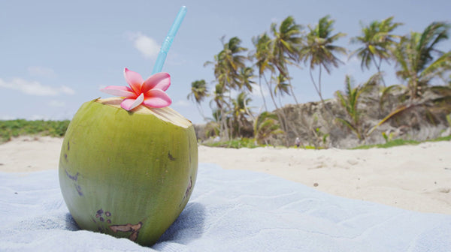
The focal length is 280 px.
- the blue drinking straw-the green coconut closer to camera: the green coconut
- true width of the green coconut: 6.5 in
